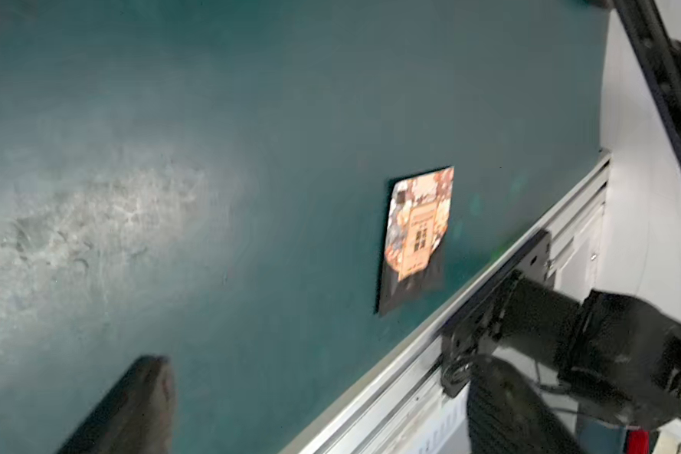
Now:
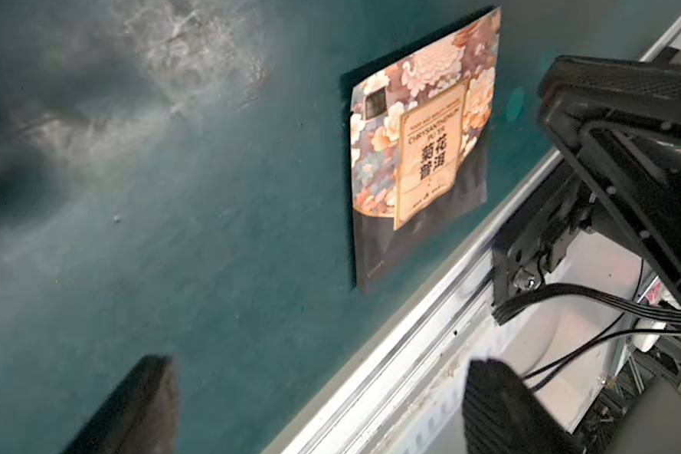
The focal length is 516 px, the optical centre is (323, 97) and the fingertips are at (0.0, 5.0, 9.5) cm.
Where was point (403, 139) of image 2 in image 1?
[409, 222]
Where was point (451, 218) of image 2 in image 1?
[424, 289]
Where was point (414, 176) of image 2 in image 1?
[411, 248]
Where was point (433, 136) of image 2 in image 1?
[421, 227]
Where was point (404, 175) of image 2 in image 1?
[407, 245]
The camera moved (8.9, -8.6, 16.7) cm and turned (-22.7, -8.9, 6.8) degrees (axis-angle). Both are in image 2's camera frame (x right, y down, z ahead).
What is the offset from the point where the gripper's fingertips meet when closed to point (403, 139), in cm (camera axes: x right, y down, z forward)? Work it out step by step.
Match in image 1: (409, 222)
Lens distortion: small, but non-square pixels can throw off triangulation
Depth by eye ≈ 18.2 cm
Right of the camera = (x - centre x) × depth / focal length = (403 - 323) × 18.2 / 516 = 2.8 cm
Down from the camera = (y - centre y) × depth / focal length = (139 - 97) × 18.2 / 516 = 1.5 cm
From the fingertips = (right, down, depth) - fingertips = (2.8, 1.5, 18.2) - (0.0, 5.0, 9.5) = (2.8, -3.5, 8.7) cm
Between the fingers? no
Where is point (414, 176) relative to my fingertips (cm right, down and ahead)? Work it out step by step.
Match in image 1: (411, 248)
Lens distortion: small, but non-square pixels can throw off triangulation
Depth by eye ≈ 19.6 cm
Right of the camera ≈ 3.5 cm
Down from the camera ≈ 2.8 cm
From the fingertips = (right, down, depth) - fingertips = (3.5, 2.8, 19.6) - (0.0, 5.0, 9.5) = (3.5, -2.2, 10.1) cm
Between the fingers? no
